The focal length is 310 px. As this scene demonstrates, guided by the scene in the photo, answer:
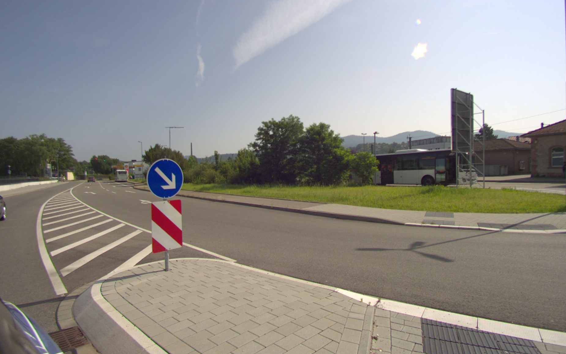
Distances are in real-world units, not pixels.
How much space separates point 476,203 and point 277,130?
21.1m

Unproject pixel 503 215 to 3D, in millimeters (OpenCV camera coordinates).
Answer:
(7099, 1208, 10031)

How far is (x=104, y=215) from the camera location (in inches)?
512

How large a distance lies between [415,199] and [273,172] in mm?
17519

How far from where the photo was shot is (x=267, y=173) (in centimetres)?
3092

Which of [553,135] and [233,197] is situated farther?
[553,135]

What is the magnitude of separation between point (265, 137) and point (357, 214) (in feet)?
76.3

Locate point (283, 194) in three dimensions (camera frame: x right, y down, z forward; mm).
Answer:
(23, 1029, 18674)

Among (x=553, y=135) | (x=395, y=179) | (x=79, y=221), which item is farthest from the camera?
(x=553, y=135)

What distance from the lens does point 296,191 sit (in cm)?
2135

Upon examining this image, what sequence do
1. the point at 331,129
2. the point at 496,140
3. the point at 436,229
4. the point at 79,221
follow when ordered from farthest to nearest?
the point at 496,140
the point at 331,129
the point at 79,221
the point at 436,229

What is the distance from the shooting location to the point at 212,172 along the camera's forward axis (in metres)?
37.0

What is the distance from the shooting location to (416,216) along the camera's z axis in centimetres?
1070

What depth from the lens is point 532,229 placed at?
833 cm

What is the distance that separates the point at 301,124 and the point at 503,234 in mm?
24747

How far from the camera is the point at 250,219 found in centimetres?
1129

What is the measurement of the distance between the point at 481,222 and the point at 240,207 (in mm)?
10413

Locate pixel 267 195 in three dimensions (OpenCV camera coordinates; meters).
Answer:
(-0.97, 1.14, 19.39)

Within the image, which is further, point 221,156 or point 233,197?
point 221,156

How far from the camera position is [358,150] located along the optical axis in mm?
25775

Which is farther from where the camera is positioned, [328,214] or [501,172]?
[501,172]

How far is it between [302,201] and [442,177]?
13773 millimetres

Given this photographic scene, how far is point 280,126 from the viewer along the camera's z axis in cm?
2936
